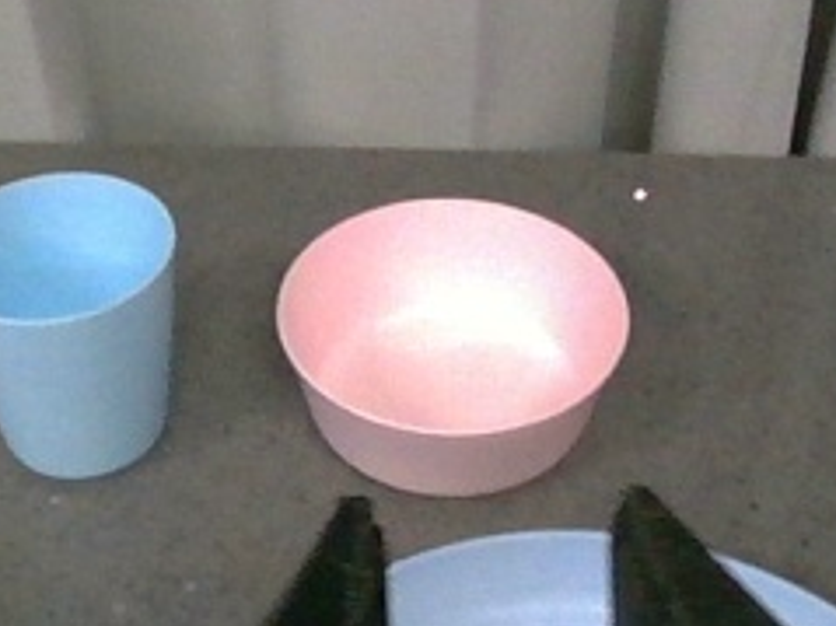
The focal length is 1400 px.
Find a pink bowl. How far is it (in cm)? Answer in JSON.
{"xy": [452, 330], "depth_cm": 52.0}
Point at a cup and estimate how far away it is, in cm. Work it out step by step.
Pixel: (54, 271)
Edges: (52, 173), (52, 477)
Apparent size = 477 - 173 = 304 px
True size ≈ 10.1 cm
Distance = focal length × true size / apparent size = 1400 × 10.1 / 304 = 46.5 cm
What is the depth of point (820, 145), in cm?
62.7
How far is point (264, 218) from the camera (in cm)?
58.8
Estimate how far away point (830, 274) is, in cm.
55.8
